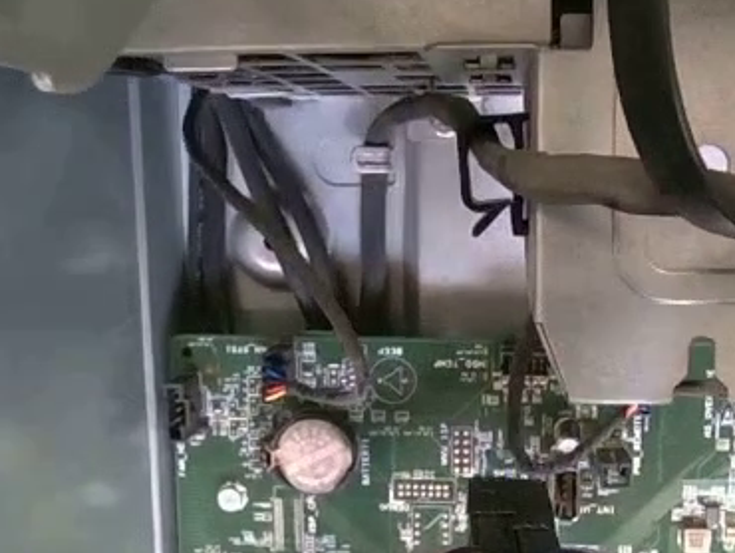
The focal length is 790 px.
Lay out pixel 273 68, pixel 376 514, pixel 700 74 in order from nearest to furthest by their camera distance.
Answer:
pixel 700 74
pixel 273 68
pixel 376 514

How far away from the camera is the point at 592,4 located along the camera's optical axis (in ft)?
0.362

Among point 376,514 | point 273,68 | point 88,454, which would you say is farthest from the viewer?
point 376,514

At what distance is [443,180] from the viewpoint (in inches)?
8.30

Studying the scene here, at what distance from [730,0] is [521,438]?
0.126m

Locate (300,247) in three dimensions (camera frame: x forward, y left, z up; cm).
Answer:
(21.8, 1.8, 0.8)

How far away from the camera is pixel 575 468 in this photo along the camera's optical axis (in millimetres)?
187

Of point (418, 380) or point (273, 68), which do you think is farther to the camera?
point (418, 380)

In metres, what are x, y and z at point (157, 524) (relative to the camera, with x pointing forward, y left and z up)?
(0.213, 0.055, -0.065)

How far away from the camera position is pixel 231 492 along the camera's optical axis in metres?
0.214

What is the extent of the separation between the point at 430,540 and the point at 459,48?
0.462 ft

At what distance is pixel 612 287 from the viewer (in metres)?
0.113

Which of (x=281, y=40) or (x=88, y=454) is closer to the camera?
(x=281, y=40)

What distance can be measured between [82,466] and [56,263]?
0.048 m

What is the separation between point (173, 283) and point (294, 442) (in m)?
0.054

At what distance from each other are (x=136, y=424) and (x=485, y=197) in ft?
0.351

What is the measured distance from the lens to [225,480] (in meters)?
0.216

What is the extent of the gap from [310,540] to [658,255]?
14.0cm

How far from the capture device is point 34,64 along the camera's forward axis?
69 mm

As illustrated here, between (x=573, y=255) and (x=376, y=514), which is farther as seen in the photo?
(x=376, y=514)

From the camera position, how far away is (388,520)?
210 mm

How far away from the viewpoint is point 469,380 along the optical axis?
20.2 cm

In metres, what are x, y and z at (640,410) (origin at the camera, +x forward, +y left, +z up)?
(0.195, -0.070, -0.034)
